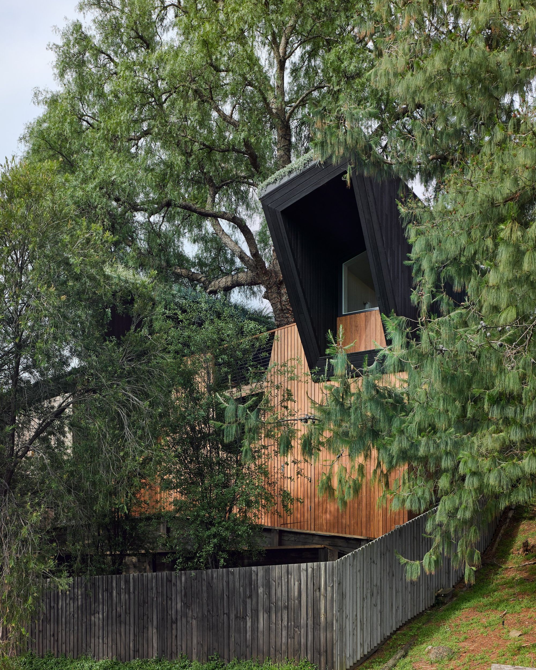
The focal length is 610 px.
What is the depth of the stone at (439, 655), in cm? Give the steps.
Endpoints: (428, 656), (453, 650)
Real size ≈ 31.1 cm
Apparent size = sqrt((453 - 428)^2 + (656 - 650)^2) = 26 px
Distance from the camera = focal length * real size / apparent size = 610 * 31.1 / 26 = 729.7 cm
